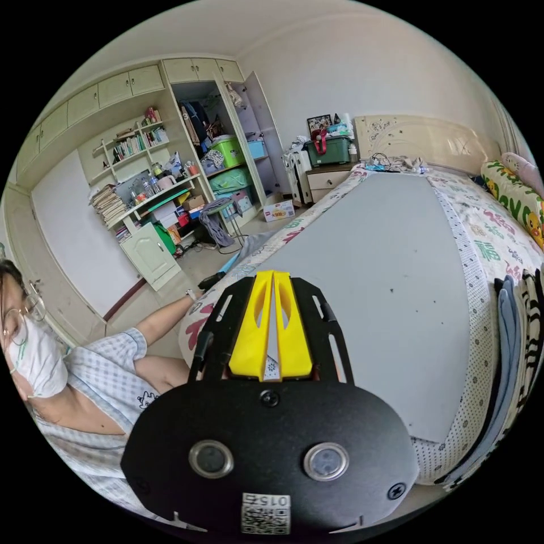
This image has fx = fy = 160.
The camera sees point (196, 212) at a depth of 1.88 m.
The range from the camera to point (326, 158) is 1.64 m.
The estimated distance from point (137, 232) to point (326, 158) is 2.45 m.
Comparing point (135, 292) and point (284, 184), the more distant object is point (284, 184).
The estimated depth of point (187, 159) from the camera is 1.64 m.
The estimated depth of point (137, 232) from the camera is 1.39 m.
